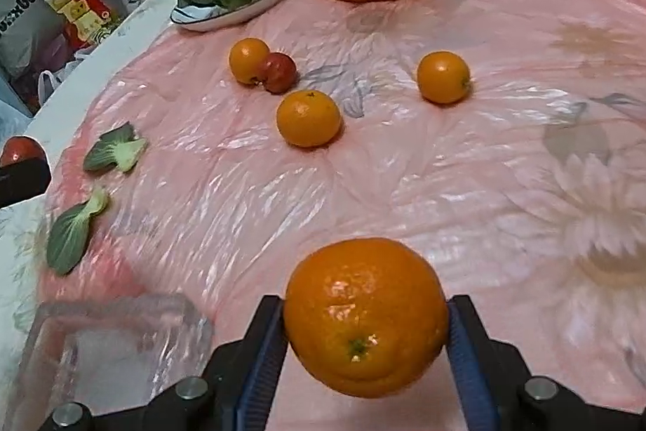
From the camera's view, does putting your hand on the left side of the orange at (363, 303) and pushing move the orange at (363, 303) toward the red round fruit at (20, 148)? No.
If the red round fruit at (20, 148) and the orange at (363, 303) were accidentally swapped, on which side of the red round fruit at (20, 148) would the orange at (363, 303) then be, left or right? Left.
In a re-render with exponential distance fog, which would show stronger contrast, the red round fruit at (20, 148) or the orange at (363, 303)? The orange.
